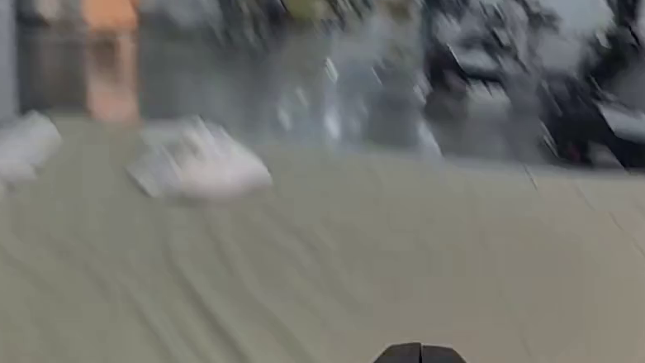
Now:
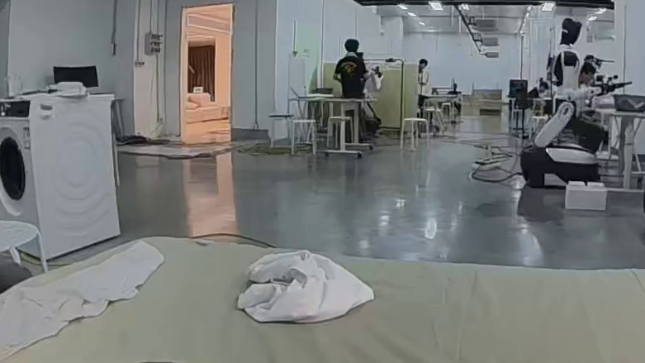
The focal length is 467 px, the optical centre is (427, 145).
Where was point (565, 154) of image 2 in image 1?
[471, 59]
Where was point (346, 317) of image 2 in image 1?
[242, 198]
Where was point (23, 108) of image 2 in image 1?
out of view
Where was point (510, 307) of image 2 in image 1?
[403, 191]
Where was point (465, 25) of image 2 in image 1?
out of view
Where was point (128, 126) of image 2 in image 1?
[30, 7]
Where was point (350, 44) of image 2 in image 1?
out of view
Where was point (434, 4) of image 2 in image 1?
out of view
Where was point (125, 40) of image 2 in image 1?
out of view
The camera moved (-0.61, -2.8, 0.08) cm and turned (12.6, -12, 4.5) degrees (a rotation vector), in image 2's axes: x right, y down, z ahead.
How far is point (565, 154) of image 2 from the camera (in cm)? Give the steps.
Match in image 1: (471, 59)
Lens distortion: small
With the camera's turn undone = (471, 59) rotated by (-12.6, 12, -4.5) degrees = (569, 154)
Parallax in x = 569 - 565 = 4 px, too small to triangulate
Estimated depth ≈ 400.7 cm
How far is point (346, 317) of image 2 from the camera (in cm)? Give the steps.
Match in image 1: (242, 198)
Lens distortion: too large to triangulate
Estimated depth ≈ 76.0 cm
